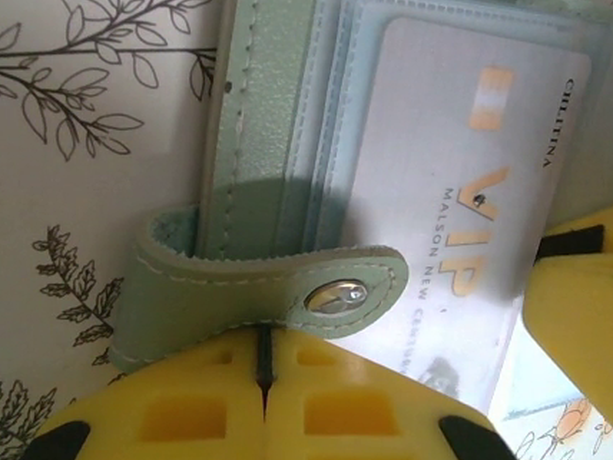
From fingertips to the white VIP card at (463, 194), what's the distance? 1.8 inches
